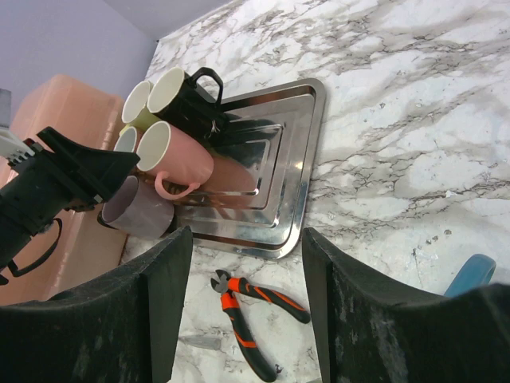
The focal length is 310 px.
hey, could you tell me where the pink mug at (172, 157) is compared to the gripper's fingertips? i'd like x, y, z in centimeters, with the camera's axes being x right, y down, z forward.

(-12.0, -7.3, 31.5)

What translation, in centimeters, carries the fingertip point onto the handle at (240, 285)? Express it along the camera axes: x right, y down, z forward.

(-1.6, 9.6, 24.5)

